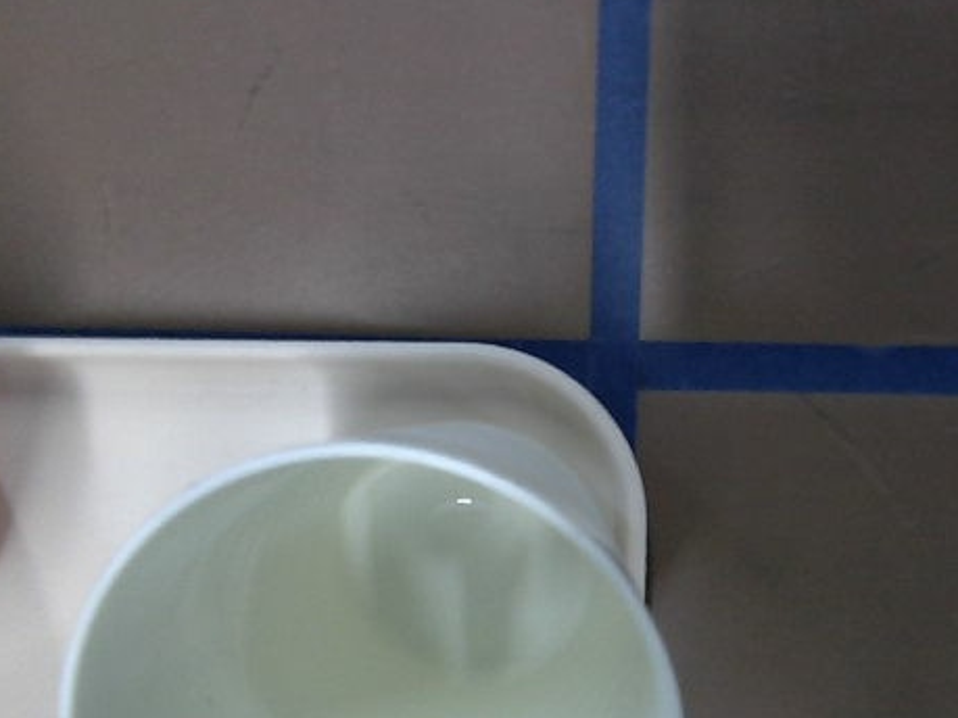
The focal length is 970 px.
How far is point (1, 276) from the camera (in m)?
0.19
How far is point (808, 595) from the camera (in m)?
0.21
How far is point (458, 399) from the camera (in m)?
0.20
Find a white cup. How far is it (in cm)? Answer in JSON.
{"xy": [405, 606], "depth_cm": 20.4}
